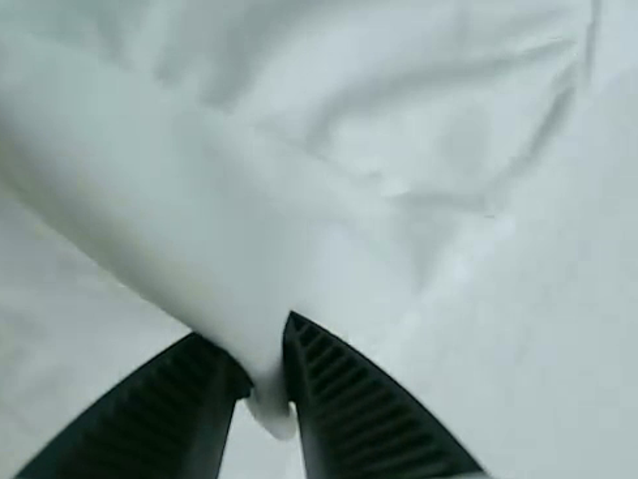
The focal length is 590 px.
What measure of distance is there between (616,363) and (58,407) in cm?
19.6

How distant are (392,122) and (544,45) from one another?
5.7 cm

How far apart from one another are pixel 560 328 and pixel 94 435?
0.175 meters

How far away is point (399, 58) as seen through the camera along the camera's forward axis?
18.1 cm

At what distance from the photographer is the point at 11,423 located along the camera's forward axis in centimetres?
18.4

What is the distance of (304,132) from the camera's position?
0.175 metres

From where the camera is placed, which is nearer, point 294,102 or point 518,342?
point 294,102

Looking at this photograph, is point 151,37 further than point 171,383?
Yes

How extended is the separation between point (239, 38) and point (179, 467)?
0.123m

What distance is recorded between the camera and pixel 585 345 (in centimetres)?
21.8

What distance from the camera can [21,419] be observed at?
0.605 feet

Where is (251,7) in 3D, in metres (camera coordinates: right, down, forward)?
(-0.020, -0.067, 0.170)

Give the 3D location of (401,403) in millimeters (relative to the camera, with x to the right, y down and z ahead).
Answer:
(14, 28, 102)

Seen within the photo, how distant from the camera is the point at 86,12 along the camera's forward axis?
158mm

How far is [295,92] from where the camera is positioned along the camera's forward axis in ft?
0.568

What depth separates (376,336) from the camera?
0.191 meters

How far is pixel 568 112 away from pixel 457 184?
5.2 centimetres

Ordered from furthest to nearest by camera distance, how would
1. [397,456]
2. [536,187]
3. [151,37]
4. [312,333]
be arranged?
[536,187], [151,37], [312,333], [397,456]

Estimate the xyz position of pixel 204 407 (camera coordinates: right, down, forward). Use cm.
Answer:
(-2.0, 2.9, 10.0)

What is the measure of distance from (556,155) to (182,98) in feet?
0.423

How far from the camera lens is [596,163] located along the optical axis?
211 millimetres

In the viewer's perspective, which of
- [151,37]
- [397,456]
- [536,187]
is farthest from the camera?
[536,187]
